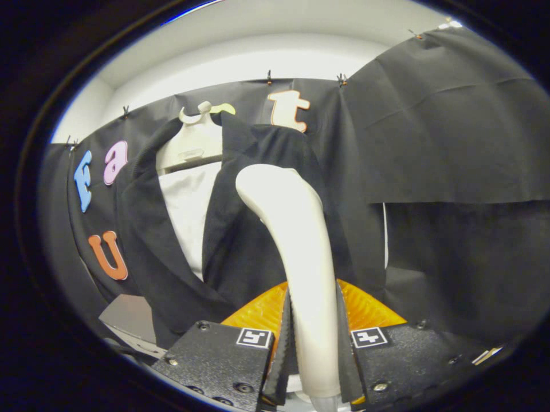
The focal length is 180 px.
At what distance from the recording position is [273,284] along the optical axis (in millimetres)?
246

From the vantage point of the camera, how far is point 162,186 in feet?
0.812

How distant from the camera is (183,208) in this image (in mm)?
248

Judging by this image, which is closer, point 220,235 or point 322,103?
point 220,235

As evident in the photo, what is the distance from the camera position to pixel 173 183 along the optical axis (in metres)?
0.250

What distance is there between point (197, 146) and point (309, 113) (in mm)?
711

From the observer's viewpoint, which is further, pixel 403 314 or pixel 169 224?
pixel 403 314

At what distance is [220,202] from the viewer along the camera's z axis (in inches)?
9.35

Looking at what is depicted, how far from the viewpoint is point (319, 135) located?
32.10 inches

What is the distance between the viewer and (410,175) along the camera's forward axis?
0.459 meters

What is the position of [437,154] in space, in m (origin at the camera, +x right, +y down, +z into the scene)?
(0.427, -0.170, 0.333)

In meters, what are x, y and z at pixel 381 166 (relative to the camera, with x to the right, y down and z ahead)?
(0.395, -0.178, 0.598)

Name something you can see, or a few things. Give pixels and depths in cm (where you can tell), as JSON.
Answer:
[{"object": "garment steamer", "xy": [300, 246], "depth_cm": 11.7}, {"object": "pale cream hanger", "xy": [195, 143]}, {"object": "dark jacket", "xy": [242, 240], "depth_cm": 24.9}, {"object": "white panel", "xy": [188, 212], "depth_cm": 24.8}]

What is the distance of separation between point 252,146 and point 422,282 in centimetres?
84.7

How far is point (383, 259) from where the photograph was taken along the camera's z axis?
71.0 cm

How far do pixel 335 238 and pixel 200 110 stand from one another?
0.361m

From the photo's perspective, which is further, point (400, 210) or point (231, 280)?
point (400, 210)

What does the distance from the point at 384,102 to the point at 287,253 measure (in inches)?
28.31
